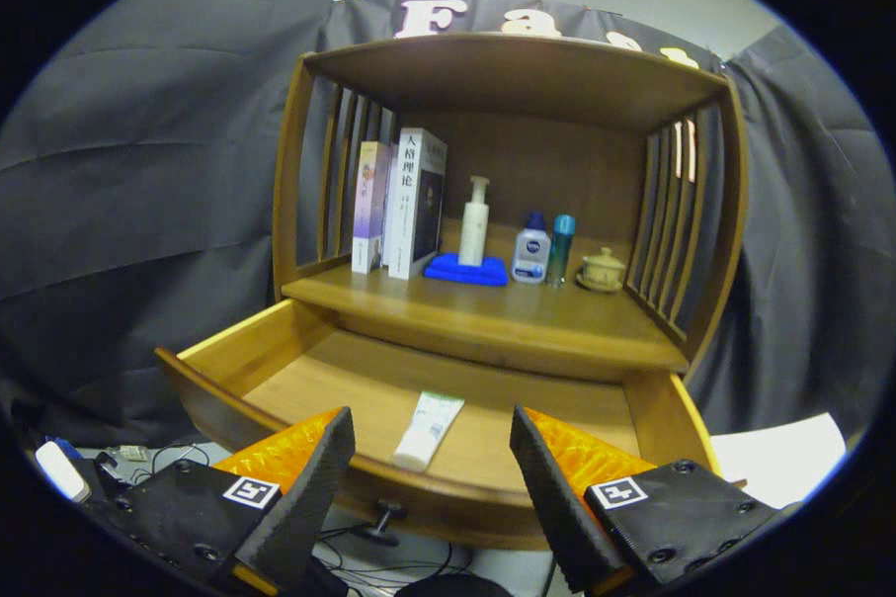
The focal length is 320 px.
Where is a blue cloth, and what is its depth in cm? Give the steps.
Pixel: (444, 269)
Edges: (426, 265), (506, 273)
Size in pixels = √((506 − 426)² + (273 − 265)²) = 80 px
Physical size ≈ 13.1 cm
Depth = focal length × physical size ÷ size in pixels = 320 × 13.1 ÷ 80 = 52.4 cm
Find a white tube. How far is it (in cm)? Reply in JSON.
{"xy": [439, 407], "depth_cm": 35.0}
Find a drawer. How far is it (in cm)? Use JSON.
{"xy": [285, 368], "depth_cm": 40.1}
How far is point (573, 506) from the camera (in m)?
0.064
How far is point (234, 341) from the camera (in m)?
0.314
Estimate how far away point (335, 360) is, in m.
0.444
